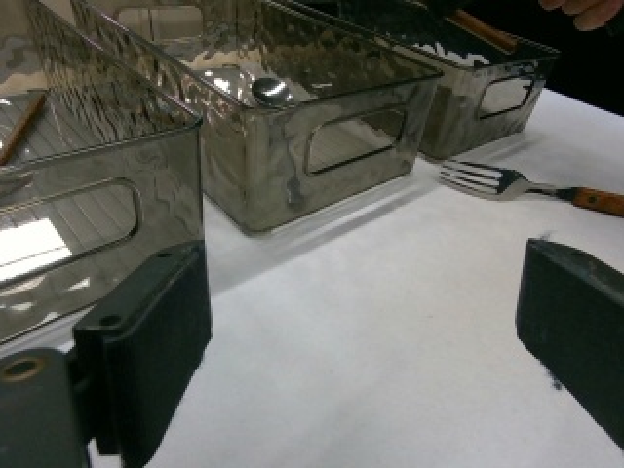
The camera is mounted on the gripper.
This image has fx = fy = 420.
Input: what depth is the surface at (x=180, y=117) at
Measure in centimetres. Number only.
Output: 19.6
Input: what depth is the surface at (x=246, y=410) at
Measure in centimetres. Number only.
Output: 16.4
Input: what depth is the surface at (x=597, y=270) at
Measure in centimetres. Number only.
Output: 7.9
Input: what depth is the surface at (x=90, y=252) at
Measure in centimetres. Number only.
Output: 17.7
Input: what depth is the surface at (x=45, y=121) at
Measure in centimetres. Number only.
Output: 32.0
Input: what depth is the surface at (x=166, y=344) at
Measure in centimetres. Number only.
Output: 7.6
